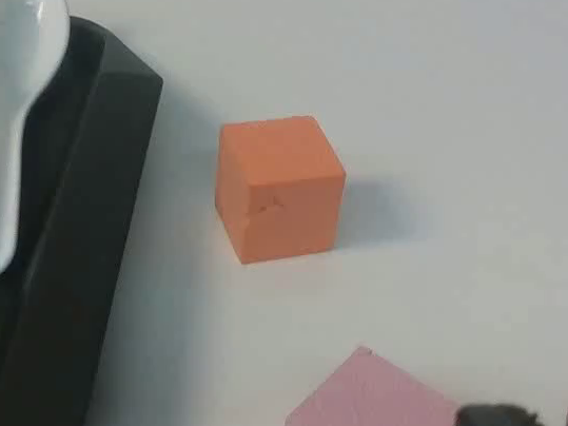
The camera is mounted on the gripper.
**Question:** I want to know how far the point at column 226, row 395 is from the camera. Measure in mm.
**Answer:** I'd estimate 272 mm.

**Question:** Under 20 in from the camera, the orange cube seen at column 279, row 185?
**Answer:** Yes.

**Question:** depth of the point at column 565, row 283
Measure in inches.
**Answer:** About 13 in.

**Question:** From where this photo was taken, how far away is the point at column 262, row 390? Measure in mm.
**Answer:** 275 mm.

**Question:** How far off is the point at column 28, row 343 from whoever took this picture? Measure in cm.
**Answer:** 25 cm from the camera.

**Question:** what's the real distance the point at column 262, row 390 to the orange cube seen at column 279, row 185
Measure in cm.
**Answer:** Straight line: 6 cm.

